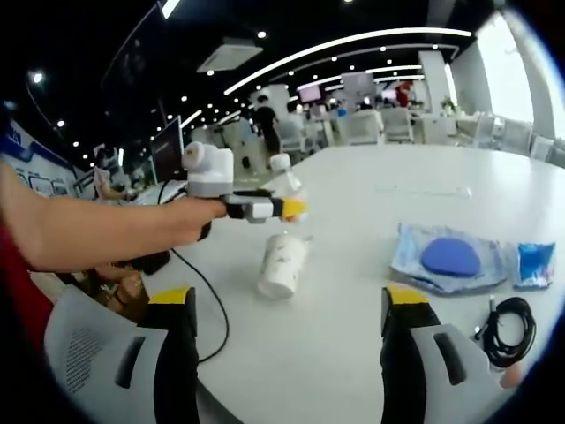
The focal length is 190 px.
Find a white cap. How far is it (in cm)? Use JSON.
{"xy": [279, 161], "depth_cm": 29.7}
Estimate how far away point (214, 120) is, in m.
4.506
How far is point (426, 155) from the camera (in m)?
0.635
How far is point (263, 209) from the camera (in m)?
0.249
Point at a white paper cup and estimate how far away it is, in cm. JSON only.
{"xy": [287, 251], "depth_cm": 26.9}
